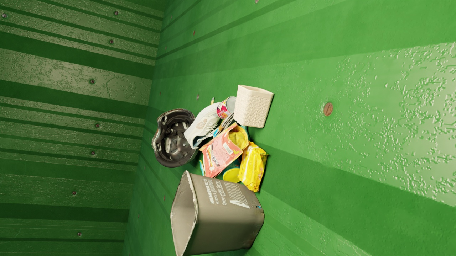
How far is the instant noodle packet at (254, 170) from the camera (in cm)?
97.9
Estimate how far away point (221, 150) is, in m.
1.006
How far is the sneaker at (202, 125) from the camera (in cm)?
131.1
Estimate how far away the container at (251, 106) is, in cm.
99.7
